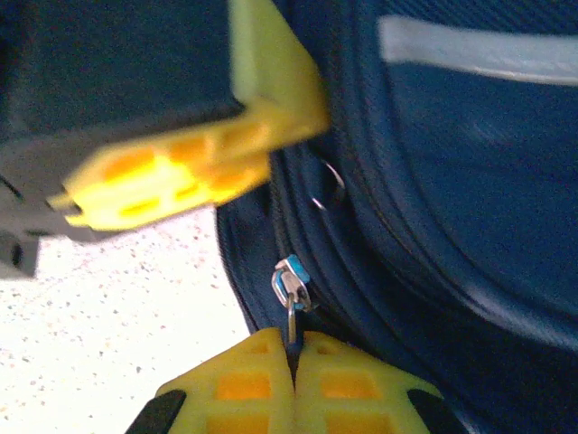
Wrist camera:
i need the depth for pixel (x=116, y=291)
a: 23 cm b: 69 cm c: 39 cm d: 121 cm
a
What's the z-distance of pixel (x=310, y=74) from the camera?
a: 4 cm b: 8 cm
b
For this photo, is pixel (x=216, y=59) or pixel (x=302, y=165) closer to the camera?
a: pixel (x=302, y=165) b: pixel (x=216, y=59)
b
At what distance from the camera does pixel (x=109, y=286) appear?
a: 23 cm b: 49 cm
a
I need to know which is nearer the camera, pixel (x=61, y=81) or pixel (x=475, y=368).
a: pixel (x=475, y=368) b: pixel (x=61, y=81)
b
Report the point-to-point distance between pixel (x=116, y=291) and pixel (x=216, y=59).
a: 31 cm b: 46 cm c: 14 cm d: 20 cm
d
